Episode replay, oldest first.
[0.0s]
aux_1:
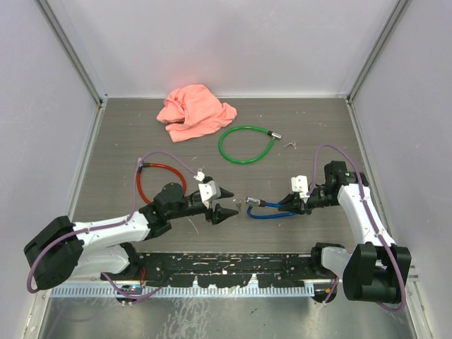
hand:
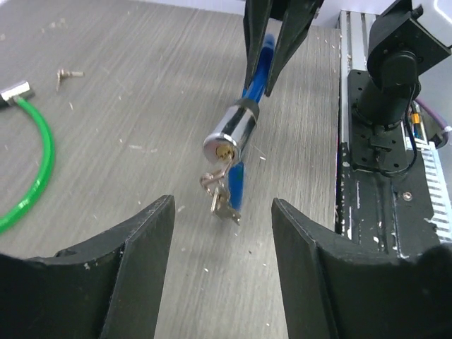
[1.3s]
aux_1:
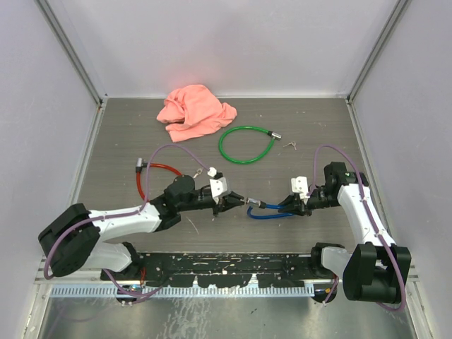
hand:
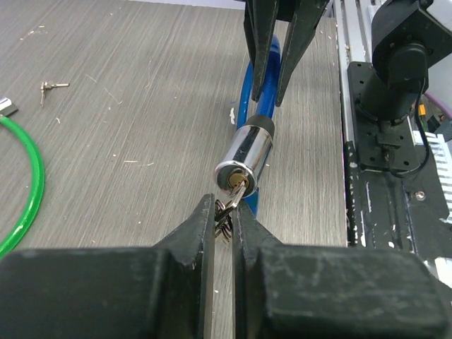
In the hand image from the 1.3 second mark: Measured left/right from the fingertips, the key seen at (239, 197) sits 0.9 cm to the right.
